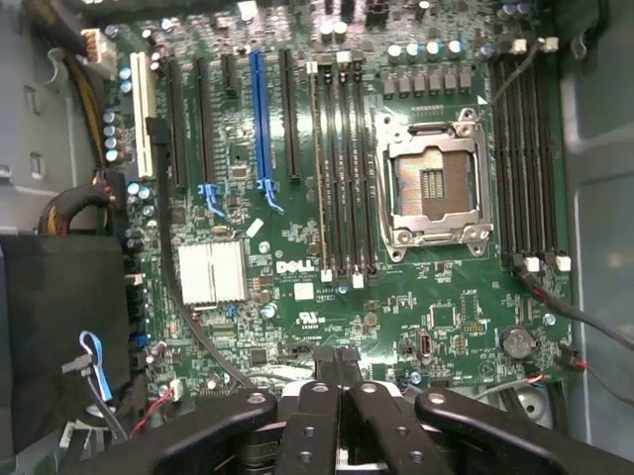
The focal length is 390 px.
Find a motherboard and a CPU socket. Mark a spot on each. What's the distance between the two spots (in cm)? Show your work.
Motherboard: pixel (367, 167), depth ~ 27.1 cm
CPU socket: pixel (432, 170), depth ~ 26.9 cm
Gap across the image ~ 4.5 cm
Depth gap = 27.1 - 26.9 = 0.2 cm
Total distance = sqrt(gap across the image**2 + depth gap**2) = sqrt(4.5**2 + 0.2**2) = 4.5 cm
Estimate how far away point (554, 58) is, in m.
0.266
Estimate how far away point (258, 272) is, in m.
0.279
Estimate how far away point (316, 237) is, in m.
0.276
